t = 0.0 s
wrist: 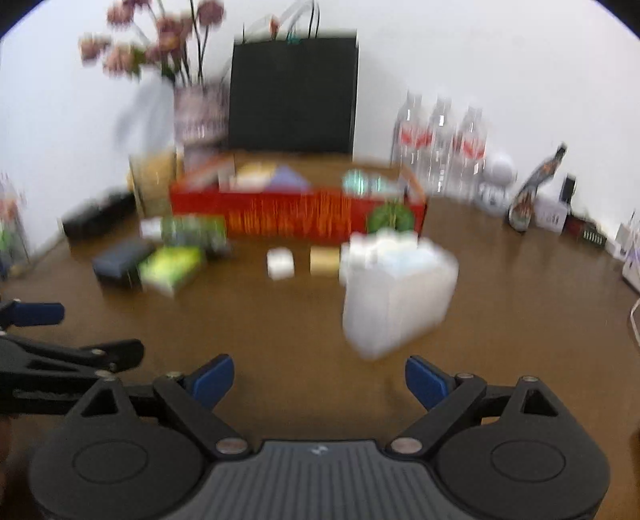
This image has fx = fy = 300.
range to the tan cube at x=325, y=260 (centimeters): 31.3
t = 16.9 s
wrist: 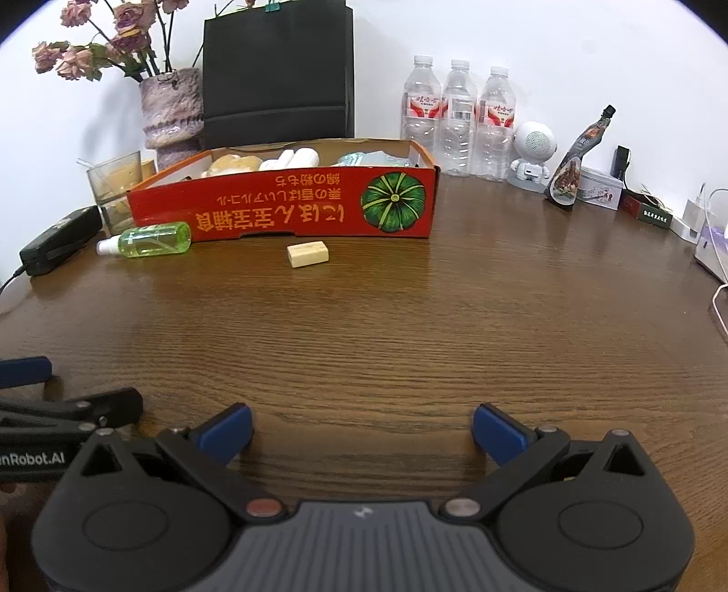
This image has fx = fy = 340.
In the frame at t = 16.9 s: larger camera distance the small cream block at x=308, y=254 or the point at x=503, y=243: point at x=503, y=243
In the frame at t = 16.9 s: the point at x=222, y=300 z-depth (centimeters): 23.4
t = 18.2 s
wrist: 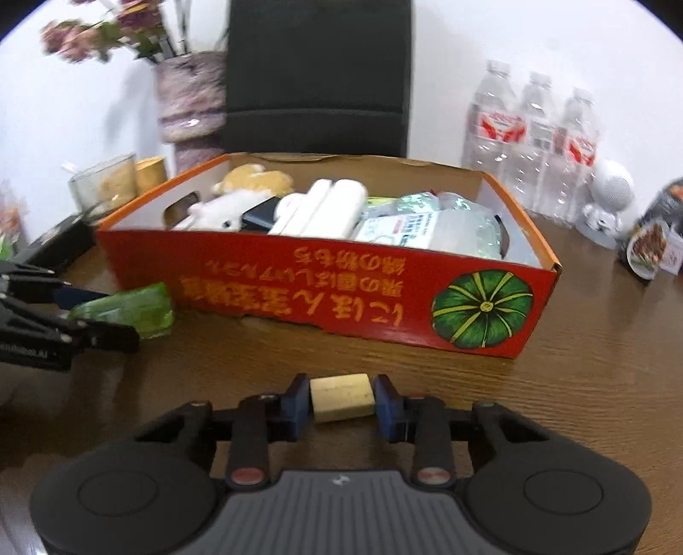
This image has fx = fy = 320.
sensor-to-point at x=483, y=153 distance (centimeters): 38.0
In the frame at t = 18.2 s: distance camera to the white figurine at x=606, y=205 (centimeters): 34.0
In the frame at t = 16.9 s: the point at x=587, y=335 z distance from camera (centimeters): 20.6
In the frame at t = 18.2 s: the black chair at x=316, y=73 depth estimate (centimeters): 31.2
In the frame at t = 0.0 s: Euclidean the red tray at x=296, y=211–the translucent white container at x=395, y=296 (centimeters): 19.3
